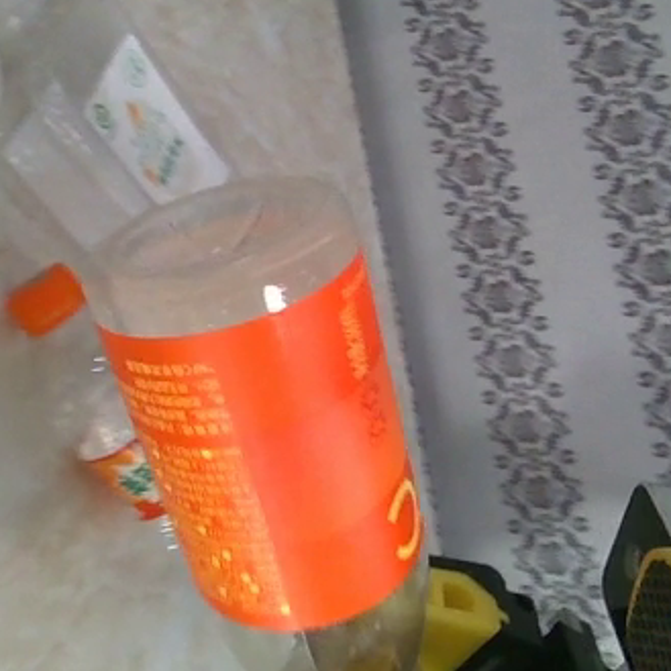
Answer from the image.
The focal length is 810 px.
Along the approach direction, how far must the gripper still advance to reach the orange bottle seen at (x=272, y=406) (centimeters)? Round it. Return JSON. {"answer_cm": 6}
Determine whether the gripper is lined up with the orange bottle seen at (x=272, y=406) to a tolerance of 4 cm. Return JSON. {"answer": true}
